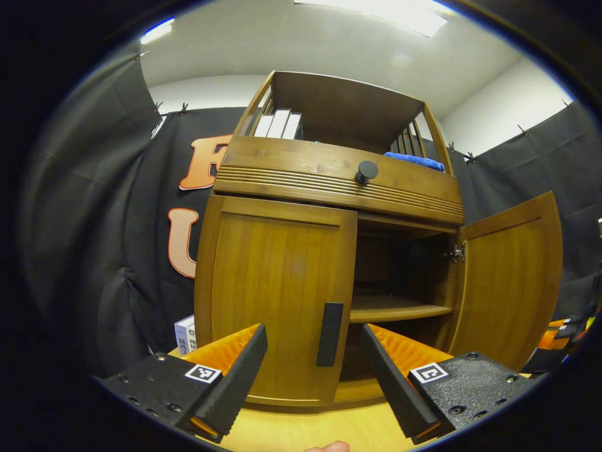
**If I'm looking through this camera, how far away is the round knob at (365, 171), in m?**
about 0.345 m

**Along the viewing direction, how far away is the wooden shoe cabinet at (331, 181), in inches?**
about 14.8 in

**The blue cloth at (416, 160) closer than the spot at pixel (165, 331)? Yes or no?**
yes

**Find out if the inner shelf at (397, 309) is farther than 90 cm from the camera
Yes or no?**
no

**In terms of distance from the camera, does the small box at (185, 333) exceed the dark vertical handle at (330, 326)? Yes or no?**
yes

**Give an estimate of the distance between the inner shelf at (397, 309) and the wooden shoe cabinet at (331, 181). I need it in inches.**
about 14.3 in

